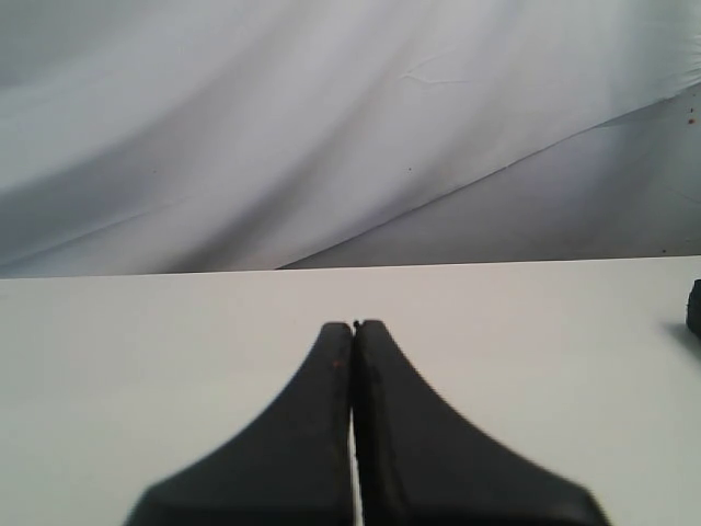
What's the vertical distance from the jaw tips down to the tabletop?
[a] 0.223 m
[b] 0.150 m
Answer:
a
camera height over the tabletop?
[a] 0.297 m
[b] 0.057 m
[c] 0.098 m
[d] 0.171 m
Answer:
a
